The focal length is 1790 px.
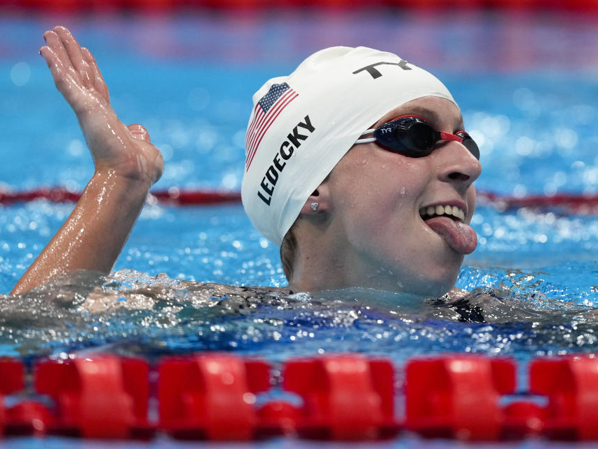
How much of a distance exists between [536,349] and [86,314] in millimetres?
1089

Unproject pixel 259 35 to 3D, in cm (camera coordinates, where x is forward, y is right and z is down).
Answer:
(1955, -43, -206)

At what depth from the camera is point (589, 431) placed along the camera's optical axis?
366 cm

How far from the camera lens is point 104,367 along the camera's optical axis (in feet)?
12.2

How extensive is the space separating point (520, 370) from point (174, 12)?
18.6 meters

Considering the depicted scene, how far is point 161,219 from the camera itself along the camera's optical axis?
846 cm

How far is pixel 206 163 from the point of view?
10412mm

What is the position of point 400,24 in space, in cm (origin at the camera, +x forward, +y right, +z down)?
(2066, 117, -230)

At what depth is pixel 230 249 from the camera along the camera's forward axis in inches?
288

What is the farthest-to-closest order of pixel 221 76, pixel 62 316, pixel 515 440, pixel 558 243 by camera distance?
1. pixel 221 76
2. pixel 558 243
3. pixel 62 316
4. pixel 515 440

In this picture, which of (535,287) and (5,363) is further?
(535,287)

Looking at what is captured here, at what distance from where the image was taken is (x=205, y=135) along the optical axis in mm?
11458

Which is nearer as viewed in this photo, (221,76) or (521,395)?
(521,395)

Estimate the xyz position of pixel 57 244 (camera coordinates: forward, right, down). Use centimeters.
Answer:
(452, -61, 5)

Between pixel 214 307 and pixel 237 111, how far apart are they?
828 centimetres

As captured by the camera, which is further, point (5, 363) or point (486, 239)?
point (486, 239)

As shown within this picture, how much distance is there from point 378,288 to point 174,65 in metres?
11.3

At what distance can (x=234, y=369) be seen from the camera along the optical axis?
3734 millimetres

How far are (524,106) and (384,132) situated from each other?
8.52 metres

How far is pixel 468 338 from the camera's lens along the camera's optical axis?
4377mm

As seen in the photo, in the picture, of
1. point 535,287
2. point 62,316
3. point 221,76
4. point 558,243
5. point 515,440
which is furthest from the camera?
point 221,76

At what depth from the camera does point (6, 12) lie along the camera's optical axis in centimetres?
2175

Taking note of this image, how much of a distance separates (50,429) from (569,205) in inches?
223
